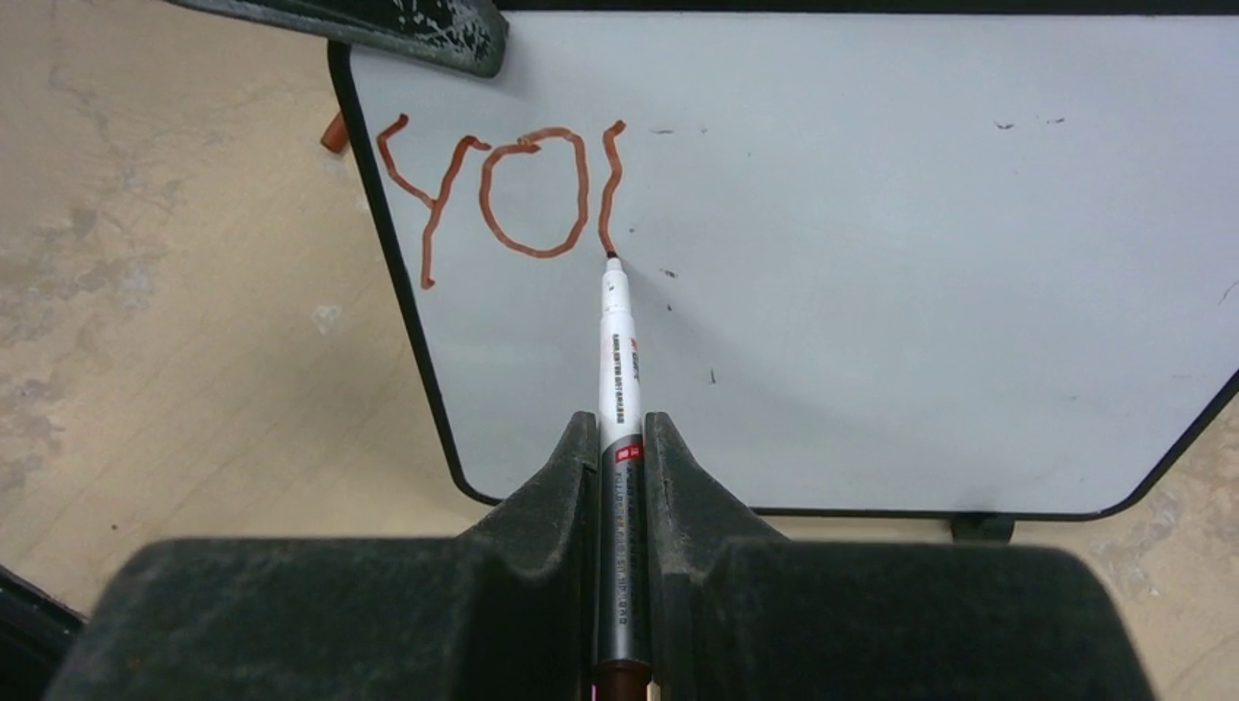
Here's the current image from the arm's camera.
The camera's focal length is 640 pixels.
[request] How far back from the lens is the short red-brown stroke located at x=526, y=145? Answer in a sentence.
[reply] The short red-brown stroke located at x=526, y=145 sits 0.18 m from the camera.
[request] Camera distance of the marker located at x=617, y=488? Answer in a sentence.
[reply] Measured from the camera, the marker located at x=617, y=488 is 0.10 m away.
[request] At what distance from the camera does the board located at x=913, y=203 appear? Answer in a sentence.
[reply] Measured from the camera, the board located at x=913, y=203 is 0.18 m away.
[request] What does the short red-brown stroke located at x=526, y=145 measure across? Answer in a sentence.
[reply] The short red-brown stroke located at x=526, y=145 is roughly 0.03 m across.
